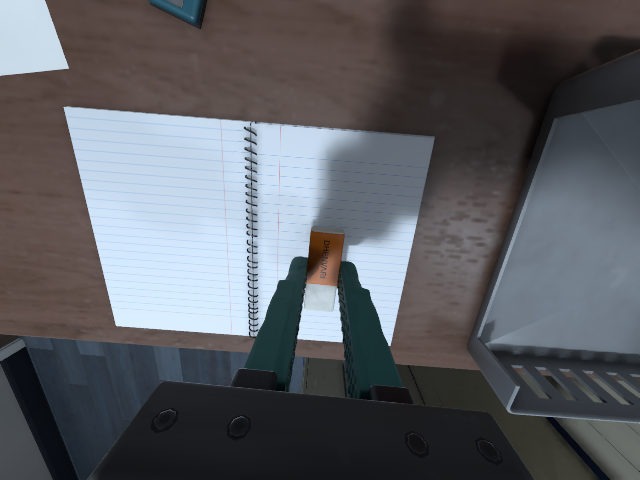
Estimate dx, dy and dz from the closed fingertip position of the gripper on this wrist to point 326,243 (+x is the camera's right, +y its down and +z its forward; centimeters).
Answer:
(0.2, -1.9, -1.6)

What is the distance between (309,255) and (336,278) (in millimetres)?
25

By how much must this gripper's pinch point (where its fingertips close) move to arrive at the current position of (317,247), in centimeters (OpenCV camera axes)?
(-0.4, -1.6, -1.5)

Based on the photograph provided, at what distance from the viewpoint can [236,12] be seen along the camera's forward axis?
0.16 metres

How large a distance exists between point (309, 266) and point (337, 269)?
0.76 inches

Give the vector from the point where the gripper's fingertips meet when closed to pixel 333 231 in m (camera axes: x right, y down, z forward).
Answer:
(0.007, -0.027, -0.017)

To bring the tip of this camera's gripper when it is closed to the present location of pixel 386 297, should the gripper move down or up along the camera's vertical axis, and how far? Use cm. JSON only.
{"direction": "down", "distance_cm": 3.5}

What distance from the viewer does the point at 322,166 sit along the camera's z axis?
0.614 ft

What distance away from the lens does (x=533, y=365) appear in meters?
0.23

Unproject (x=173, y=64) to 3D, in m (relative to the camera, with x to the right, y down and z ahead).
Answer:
(-0.109, -0.130, 0.170)

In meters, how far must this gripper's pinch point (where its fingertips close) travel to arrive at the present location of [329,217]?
0.05

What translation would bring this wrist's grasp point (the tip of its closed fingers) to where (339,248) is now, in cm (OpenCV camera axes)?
(1.1, -1.6, -1.5)

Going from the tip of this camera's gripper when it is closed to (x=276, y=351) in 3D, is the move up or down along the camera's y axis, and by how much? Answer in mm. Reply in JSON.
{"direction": "down", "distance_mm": 17}

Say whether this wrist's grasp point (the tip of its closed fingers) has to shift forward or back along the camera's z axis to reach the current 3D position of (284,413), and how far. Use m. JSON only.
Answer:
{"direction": "back", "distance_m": 0.116}

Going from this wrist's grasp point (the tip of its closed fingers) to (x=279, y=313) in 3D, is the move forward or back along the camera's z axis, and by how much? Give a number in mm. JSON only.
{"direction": "back", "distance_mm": 68}

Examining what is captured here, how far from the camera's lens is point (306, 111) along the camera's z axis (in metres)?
0.18

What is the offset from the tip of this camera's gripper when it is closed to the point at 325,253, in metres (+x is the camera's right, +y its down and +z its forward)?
(0.002, -0.012, -0.014)

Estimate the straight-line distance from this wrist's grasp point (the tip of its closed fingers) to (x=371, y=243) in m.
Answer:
0.06

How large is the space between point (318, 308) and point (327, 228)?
0.06 meters

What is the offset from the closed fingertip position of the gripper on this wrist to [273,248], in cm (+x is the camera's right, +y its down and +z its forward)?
(-4.5, -1.4, 4.3)
